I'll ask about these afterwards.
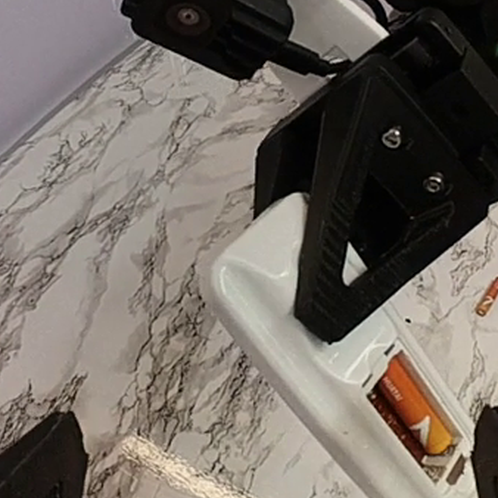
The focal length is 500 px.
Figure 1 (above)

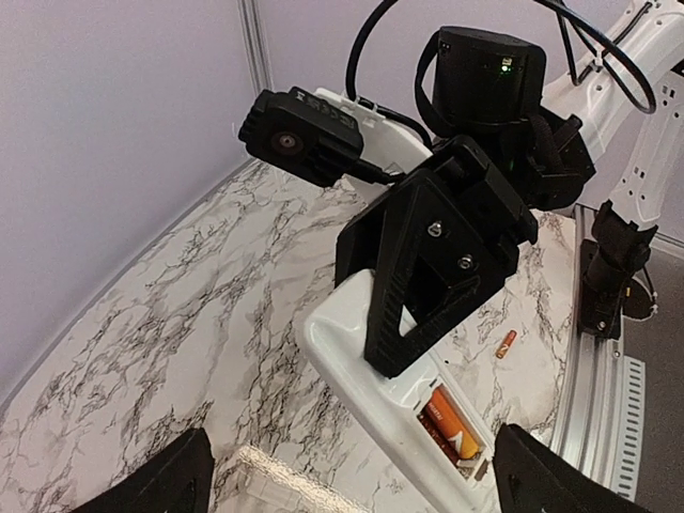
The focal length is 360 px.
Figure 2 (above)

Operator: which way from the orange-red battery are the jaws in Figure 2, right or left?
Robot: Left
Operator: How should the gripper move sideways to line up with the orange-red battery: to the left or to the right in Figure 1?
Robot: Right
